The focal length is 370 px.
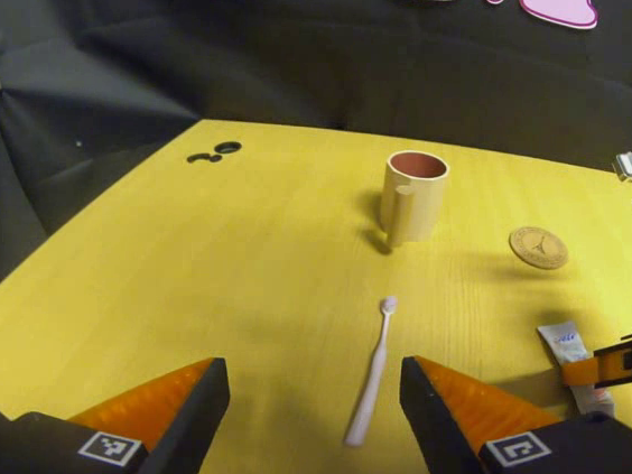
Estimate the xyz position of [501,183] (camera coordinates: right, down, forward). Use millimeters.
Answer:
(328, -101, 567)

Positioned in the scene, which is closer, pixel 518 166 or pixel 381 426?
pixel 381 426

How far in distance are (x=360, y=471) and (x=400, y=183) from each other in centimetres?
34.3

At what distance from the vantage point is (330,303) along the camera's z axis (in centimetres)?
37.0

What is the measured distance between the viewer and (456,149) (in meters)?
0.667

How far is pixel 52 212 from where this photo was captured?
0.653 metres

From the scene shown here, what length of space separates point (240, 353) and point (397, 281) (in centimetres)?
19.1

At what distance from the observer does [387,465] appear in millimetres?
226

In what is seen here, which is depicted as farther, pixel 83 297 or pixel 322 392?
pixel 83 297

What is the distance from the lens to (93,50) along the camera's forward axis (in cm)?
56.2

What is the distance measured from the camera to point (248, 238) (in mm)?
454

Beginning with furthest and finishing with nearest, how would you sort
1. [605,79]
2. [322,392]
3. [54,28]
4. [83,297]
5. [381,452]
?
[54,28]
[605,79]
[83,297]
[322,392]
[381,452]

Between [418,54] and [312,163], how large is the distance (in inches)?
11.36

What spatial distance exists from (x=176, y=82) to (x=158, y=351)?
60.7 centimetres

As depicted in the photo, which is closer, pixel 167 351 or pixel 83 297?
pixel 167 351

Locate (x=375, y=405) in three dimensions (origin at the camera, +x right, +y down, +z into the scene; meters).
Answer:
(0.050, 0.164, 0.273)

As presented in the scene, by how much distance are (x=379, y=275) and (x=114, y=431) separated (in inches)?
13.72

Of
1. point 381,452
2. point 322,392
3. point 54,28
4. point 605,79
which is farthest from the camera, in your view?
point 54,28

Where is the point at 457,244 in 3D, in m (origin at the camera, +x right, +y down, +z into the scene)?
(0.184, 0.014, 0.442)

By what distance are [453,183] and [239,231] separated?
359mm

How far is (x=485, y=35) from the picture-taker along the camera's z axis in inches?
17.76

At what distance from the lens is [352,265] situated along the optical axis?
41.6 cm

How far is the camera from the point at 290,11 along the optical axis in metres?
0.488
